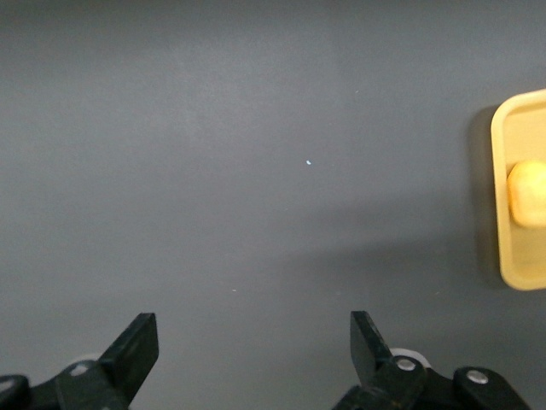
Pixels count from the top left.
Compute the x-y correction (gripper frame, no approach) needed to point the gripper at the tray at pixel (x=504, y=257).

You'd move 12.7 inches to the right and 1.1 inches down.

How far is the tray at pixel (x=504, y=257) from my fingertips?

About 16.9 inches from the tray at pixel (x=504, y=257).

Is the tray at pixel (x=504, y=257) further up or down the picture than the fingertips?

In the picture, the tray at pixel (x=504, y=257) appears further up.

